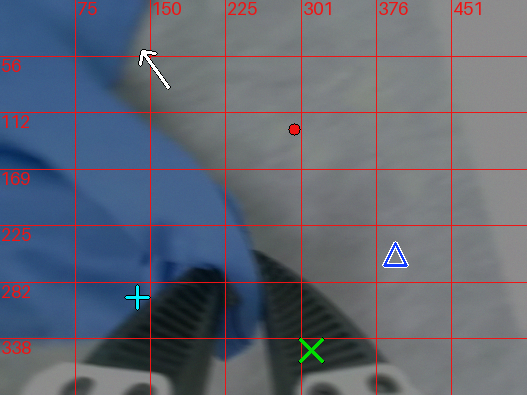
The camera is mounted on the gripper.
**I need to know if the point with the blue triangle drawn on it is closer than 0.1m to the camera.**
nope

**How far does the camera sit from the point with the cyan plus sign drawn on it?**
0.171m, roughly.

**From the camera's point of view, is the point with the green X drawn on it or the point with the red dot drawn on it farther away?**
The point with the red dot drawn on it is the farther one.

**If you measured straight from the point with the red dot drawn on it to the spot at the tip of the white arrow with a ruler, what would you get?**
They're about 0.098m apart.

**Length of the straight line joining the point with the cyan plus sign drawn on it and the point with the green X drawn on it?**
Best guess: 0.111m.

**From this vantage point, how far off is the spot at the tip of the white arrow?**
The spot at the tip of the white arrow sits about 0.199m away.

